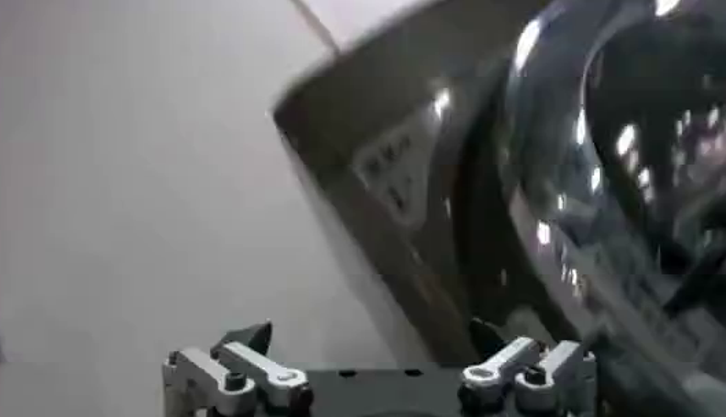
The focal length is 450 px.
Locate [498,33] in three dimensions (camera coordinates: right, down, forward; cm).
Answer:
(18.2, -23.4, 61.9)

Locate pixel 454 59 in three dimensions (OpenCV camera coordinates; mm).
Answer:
(120, -194, 601)

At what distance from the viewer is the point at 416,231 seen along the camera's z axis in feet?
1.682

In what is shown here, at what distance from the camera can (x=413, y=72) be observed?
595 millimetres

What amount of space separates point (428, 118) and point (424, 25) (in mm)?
158

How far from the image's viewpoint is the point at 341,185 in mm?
558

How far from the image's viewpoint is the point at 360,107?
1.905ft

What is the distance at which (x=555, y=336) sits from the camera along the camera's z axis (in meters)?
0.488

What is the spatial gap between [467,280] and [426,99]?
0.753 feet

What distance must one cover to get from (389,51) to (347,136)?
140 mm

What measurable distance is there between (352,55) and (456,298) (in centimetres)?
34.9

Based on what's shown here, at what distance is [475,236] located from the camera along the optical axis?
20.40 inches

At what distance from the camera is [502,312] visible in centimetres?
49.9

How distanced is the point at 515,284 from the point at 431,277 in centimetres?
9.4

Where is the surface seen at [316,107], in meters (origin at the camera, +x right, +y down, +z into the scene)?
(-0.061, -0.131, 0.596)

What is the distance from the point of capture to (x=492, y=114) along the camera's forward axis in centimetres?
56.1

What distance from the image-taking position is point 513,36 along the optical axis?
24.27 inches

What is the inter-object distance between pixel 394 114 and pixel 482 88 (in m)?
0.115
